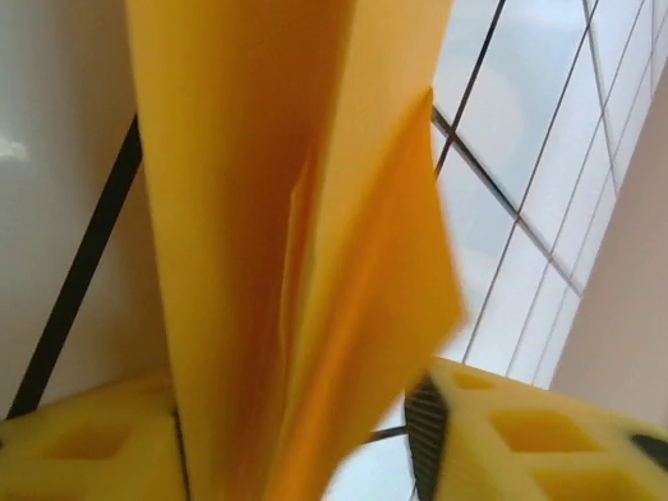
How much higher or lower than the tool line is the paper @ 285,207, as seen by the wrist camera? Moving 3.4 cm up aligns it.
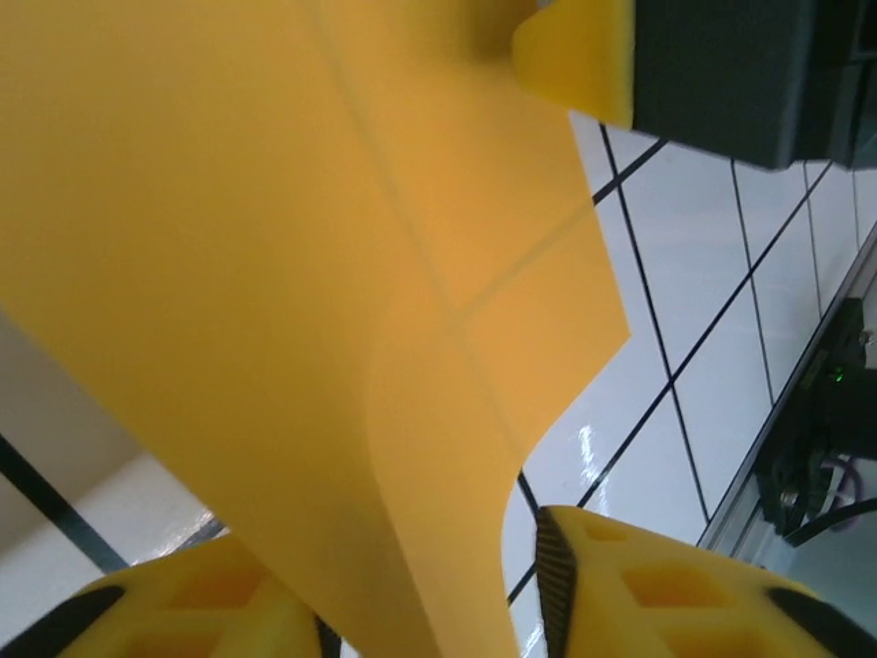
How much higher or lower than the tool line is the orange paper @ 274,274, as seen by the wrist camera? Moving 2.9 cm up aligns it.
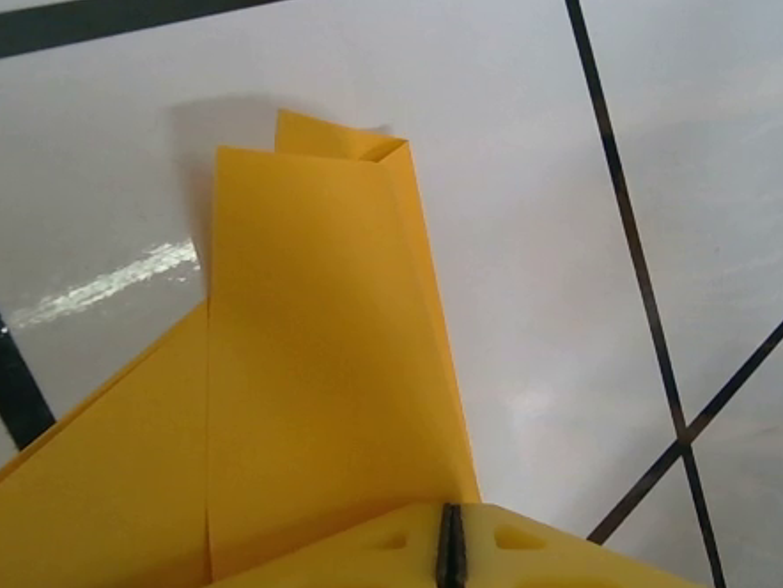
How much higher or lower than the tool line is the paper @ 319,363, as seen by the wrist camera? Moving 2.7 cm up aligns it.
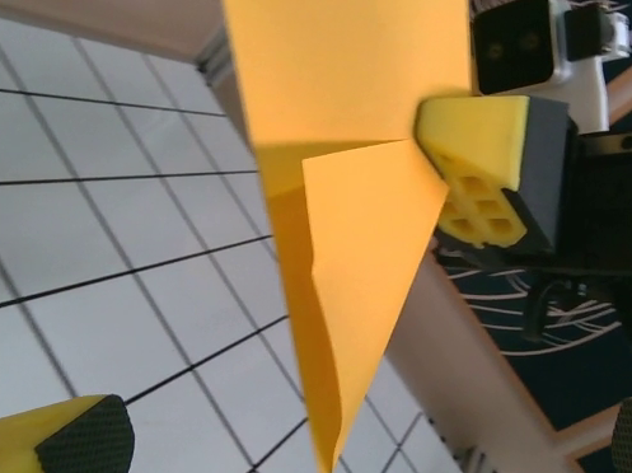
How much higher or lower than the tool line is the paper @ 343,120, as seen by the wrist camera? Moving 3.6 cm up aligns it.
